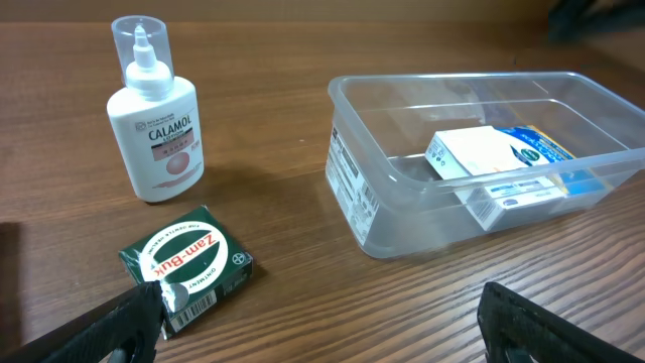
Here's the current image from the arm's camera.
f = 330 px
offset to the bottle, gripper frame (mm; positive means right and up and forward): [-114, +13, +144]
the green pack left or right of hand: left
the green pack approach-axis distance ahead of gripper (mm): 95
